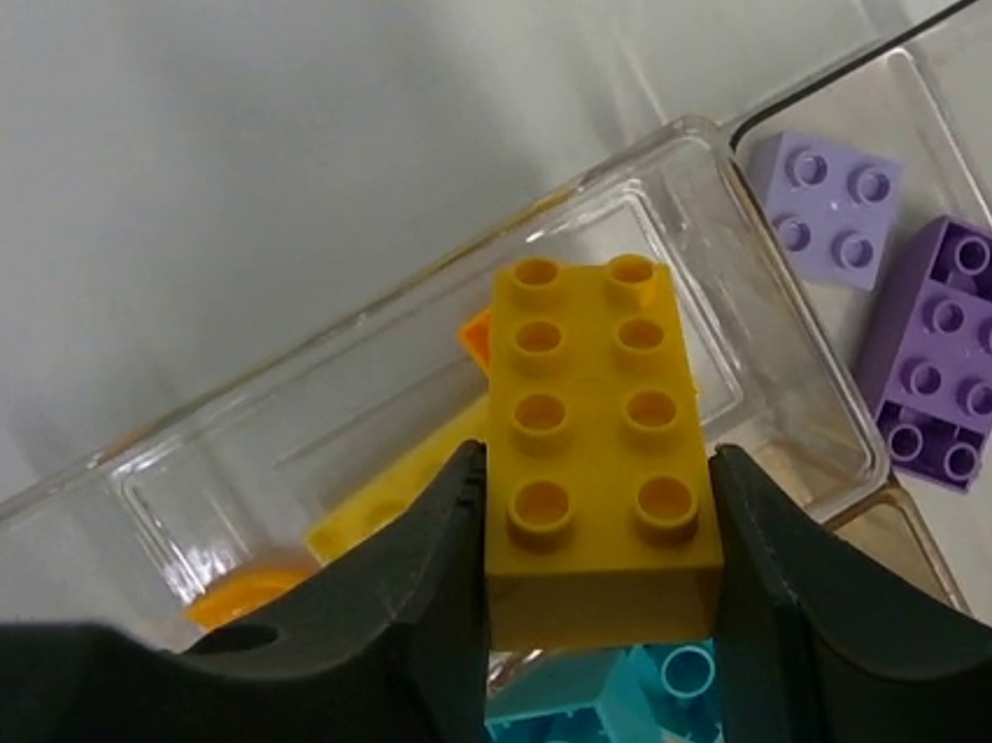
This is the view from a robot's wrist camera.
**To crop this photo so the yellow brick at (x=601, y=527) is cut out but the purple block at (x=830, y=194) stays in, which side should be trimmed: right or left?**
left

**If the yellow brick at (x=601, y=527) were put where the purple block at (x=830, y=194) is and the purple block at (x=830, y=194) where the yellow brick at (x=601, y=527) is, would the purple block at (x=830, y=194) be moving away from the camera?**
no

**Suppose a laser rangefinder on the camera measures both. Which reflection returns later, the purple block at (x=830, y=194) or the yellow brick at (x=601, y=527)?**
the purple block

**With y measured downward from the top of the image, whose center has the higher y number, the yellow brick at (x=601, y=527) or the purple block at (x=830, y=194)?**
the yellow brick

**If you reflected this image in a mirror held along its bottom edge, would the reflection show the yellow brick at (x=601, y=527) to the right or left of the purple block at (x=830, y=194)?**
left

